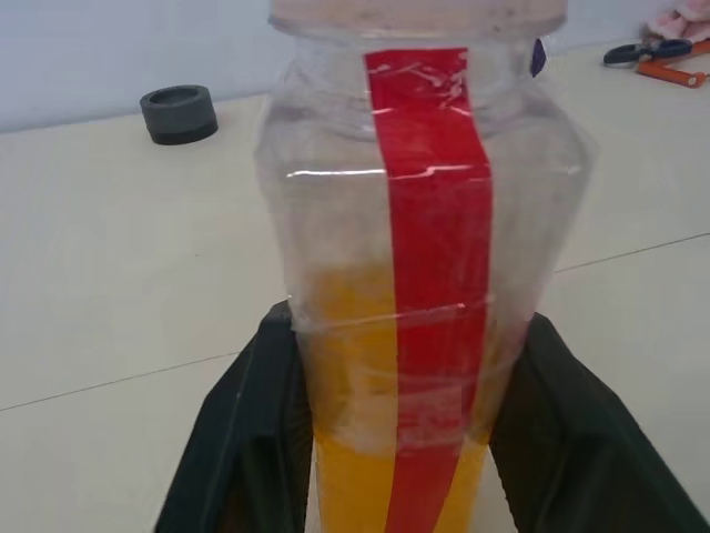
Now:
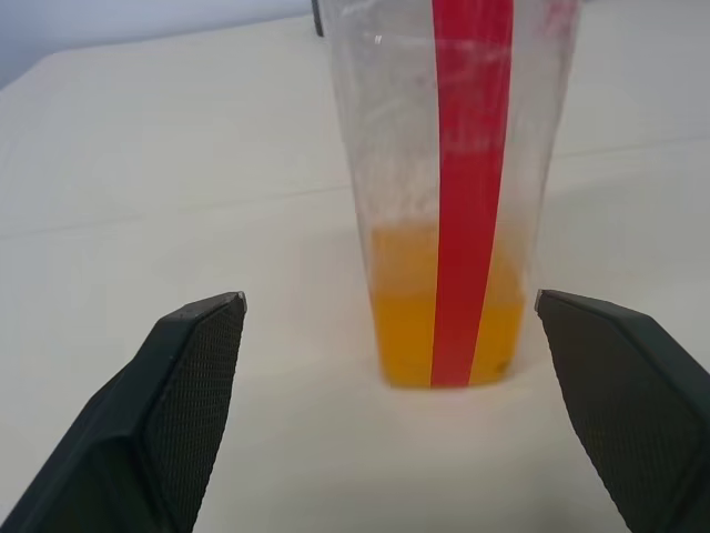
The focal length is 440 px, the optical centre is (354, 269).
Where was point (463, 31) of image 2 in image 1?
moved
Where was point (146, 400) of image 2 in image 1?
on the gripper
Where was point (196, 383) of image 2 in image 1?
on the gripper
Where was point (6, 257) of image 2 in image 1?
out of view
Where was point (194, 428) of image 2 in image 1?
on the gripper
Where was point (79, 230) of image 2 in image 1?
out of view
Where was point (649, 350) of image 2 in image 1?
on the gripper
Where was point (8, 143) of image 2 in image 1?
out of view
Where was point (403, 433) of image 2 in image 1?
out of view
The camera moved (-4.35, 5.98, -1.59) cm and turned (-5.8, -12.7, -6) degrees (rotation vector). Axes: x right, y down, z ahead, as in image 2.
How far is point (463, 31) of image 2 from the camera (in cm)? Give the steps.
In image 1: it moved, so can't triangulate
Estimated depth ~ 7.5 cm
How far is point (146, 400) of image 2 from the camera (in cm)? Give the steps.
In image 1: it moves with the camera, so can't triangulate
Estimated depth ~ 6.0 cm
